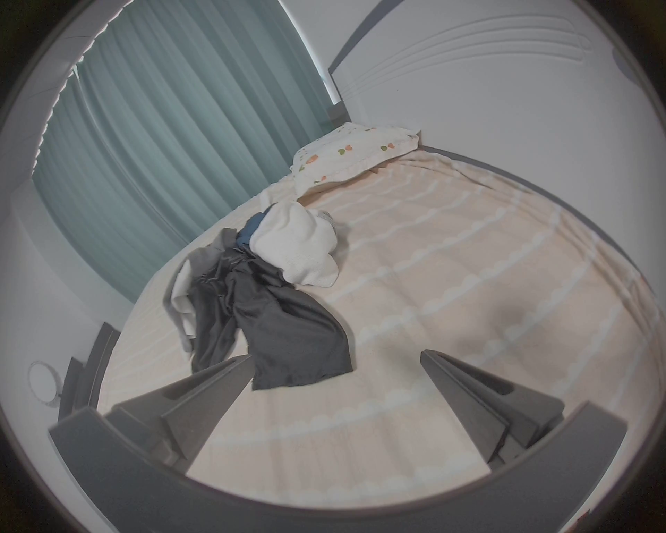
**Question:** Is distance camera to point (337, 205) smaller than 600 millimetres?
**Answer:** yes

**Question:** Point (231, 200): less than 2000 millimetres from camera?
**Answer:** yes

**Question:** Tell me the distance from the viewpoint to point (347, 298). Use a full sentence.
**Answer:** Measured from the camera, point (347, 298) is 253 millimetres away.

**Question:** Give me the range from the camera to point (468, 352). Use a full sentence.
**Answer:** Relative to the camera, point (468, 352) sits at a depth of 142 millimetres.

